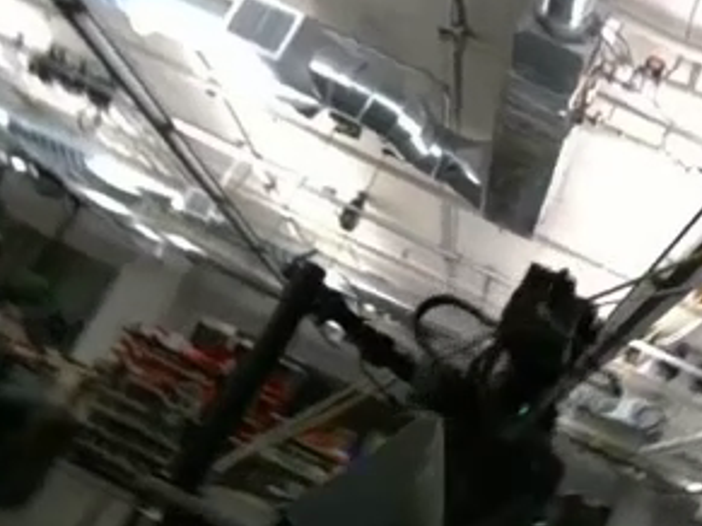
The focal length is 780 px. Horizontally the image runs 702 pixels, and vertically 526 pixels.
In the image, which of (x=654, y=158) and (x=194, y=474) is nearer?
(x=194, y=474)

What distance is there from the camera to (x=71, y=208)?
18.679ft

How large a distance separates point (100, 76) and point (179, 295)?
1464mm

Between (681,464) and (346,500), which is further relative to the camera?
(681,464)

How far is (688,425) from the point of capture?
16.512 feet

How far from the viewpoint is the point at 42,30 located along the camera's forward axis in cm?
522.0

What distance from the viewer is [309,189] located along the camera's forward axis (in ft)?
18.383

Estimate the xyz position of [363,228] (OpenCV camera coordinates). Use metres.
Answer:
(0.106, -0.241, 5.638)

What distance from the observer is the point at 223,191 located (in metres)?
5.777

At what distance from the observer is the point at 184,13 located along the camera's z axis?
4.100 meters

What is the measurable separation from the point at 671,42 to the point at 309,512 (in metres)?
3.287

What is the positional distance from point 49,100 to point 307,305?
16.080 feet

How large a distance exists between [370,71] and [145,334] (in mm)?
2370

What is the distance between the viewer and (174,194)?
5796mm

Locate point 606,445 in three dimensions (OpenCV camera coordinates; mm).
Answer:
(1740, 1248, 5085)

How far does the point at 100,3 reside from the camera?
14.652ft

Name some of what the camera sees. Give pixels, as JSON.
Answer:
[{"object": "ceiling", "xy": [674, 203]}]

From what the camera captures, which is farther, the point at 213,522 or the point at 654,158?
the point at 654,158
